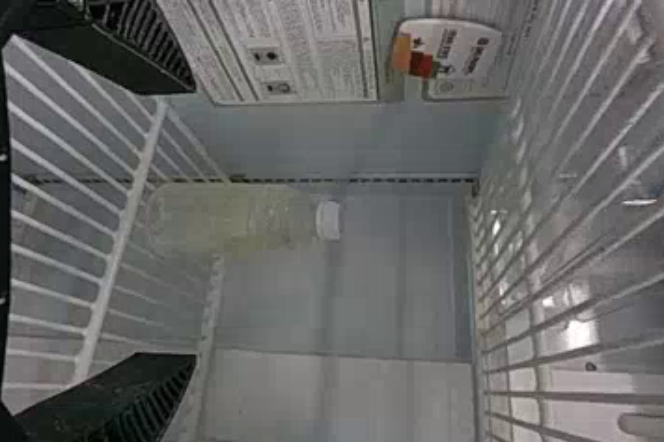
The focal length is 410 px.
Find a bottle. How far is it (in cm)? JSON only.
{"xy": [237, 219], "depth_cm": 31.0}
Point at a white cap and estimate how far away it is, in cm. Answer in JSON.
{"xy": [327, 209], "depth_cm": 31.5}
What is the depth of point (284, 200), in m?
0.310
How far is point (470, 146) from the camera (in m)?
0.382
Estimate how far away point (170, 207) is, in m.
0.322
